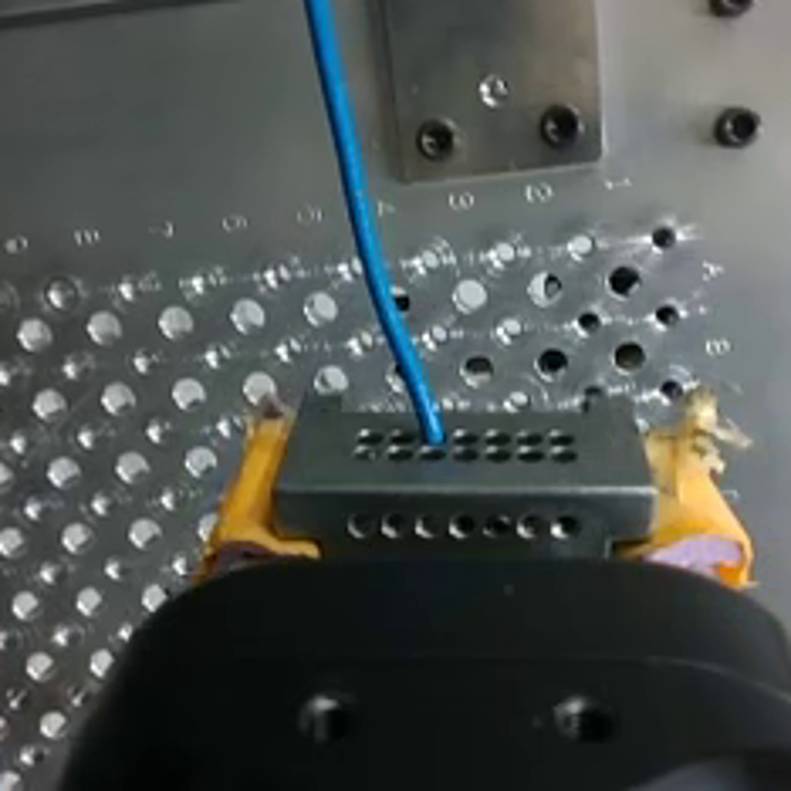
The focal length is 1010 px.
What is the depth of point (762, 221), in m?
0.255
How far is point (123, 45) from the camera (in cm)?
25.8
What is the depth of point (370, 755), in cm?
6.9
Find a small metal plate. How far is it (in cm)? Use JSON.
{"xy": [491, 38], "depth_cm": 24.6}
